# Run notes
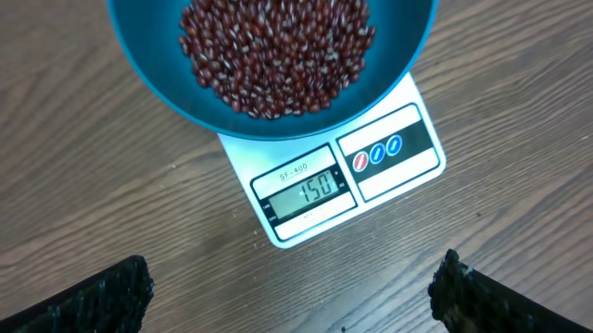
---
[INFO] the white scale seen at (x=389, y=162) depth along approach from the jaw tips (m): 0.14
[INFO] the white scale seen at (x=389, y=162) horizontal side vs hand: right
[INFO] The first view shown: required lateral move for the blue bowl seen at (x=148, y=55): left
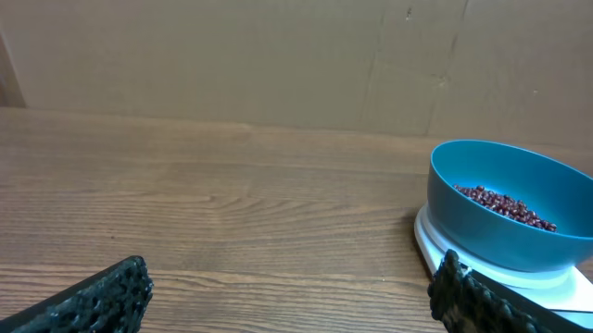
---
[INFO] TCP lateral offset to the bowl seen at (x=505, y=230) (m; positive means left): -0.17
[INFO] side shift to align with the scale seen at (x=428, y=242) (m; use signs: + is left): -0.14
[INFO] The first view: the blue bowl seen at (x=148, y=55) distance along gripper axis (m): 0.11
